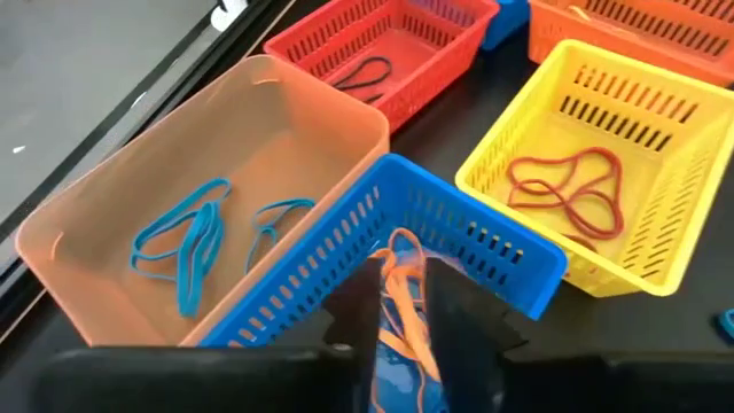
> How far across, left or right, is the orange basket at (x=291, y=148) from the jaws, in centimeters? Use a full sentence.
The left-right offset of the orange basket at (x=291, y=148) with respect to the end effector is 7.3 cm to the left.
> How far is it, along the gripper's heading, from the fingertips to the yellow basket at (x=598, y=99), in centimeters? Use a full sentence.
The yellow basket at (x=598, y=99) lies ahead of the gripper tips, along the gripper axis, by 18.1 cm.
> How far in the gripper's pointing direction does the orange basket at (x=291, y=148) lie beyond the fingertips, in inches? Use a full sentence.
Moving straight along its axis, the tool tip reaches the level of the orange basket at (x=291, y=148) after 7.8 in.
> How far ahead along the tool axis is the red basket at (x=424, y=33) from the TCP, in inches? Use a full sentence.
Counting only the direction the gripper points, the red basket at (x=424, y=33) is ahead of the jaw tips by 11.1 in.
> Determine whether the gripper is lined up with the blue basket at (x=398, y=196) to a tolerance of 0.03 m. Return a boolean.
True
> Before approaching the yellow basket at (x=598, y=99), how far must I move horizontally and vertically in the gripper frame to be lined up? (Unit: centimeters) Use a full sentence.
The gripper should go 15.3 cm to the right and 4.0 cm up.
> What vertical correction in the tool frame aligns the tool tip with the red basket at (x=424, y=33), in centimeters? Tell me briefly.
Go 9.2 cm up.
